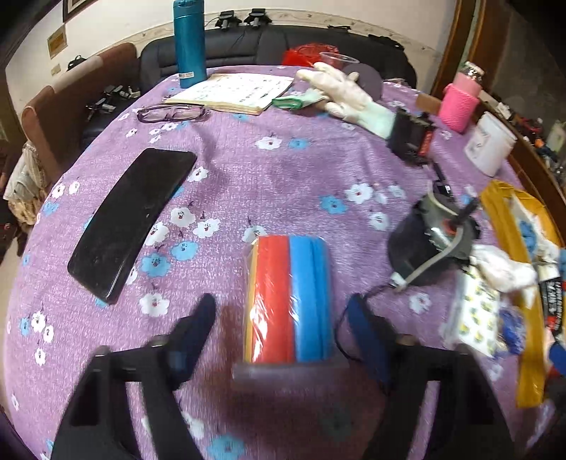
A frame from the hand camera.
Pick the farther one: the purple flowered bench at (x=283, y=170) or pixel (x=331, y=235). the purple flowered bench at (x=283, y=170)
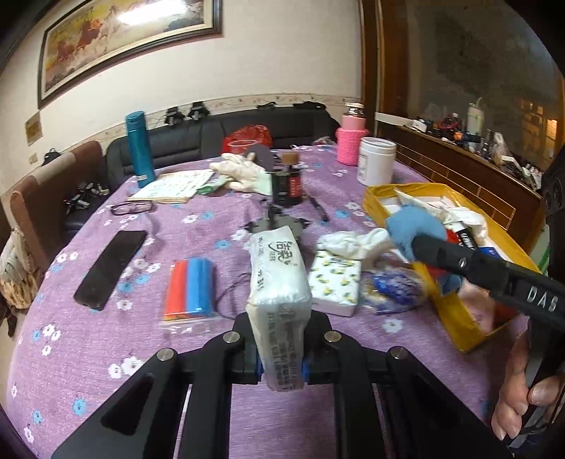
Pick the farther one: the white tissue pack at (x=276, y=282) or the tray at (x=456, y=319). the tray
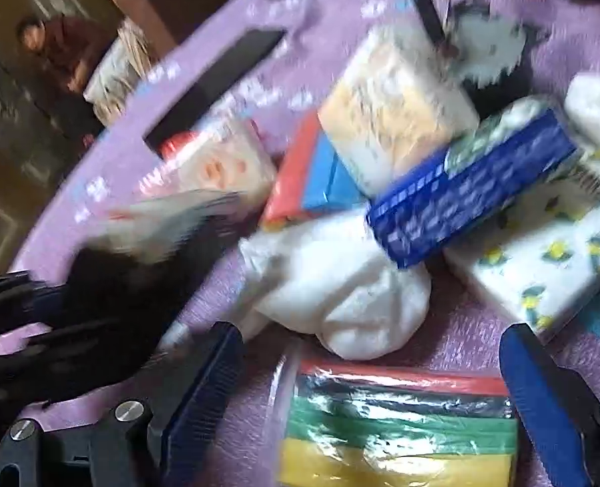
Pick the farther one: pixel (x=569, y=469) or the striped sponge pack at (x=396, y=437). the striped sponge pack at (x=396, y=437)
